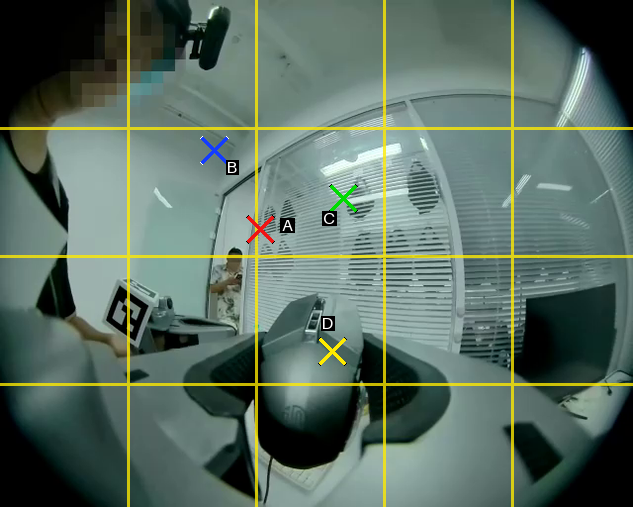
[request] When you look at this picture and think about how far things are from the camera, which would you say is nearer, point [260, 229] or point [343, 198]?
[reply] point [343, 198]
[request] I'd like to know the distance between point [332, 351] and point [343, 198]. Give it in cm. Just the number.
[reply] 80.5
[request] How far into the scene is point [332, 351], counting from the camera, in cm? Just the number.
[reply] 6.4
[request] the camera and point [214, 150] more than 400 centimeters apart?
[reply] Nope
